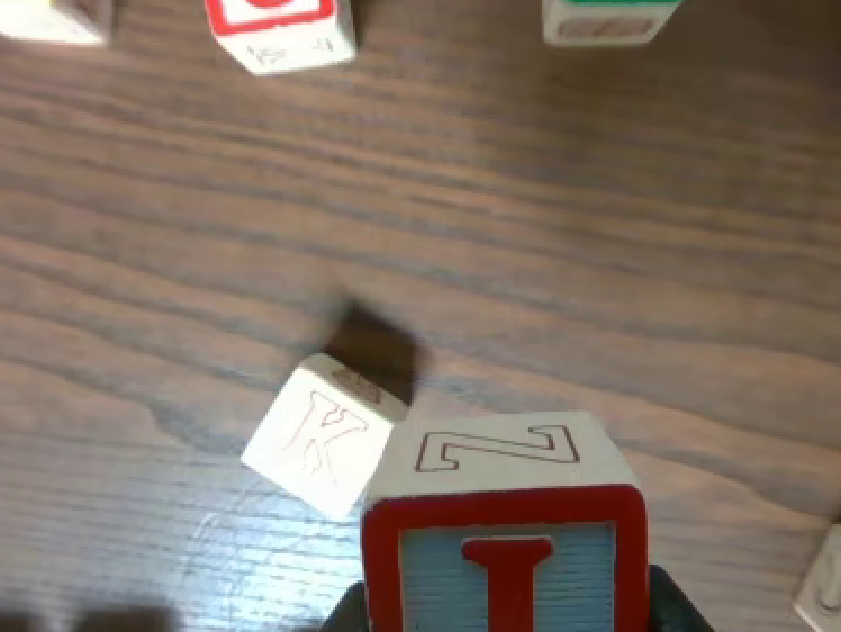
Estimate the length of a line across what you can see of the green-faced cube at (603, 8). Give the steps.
True size ~ 3.1 cm
Edges: (545, 8), (675, 8)
Apparent size = 675 - 545 = 130 px
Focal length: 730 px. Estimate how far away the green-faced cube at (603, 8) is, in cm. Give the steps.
Depth = focal length * true size / apparent size = 730 * 3.1 / 130 = 17.4 cm
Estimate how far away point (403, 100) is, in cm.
20.1
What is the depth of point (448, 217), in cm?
20.5
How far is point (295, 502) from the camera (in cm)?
21.4
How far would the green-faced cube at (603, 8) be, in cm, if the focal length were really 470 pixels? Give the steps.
Depth = focal length * true size / apparent size = 470 * 3.1 / 130 = 11.2 cm
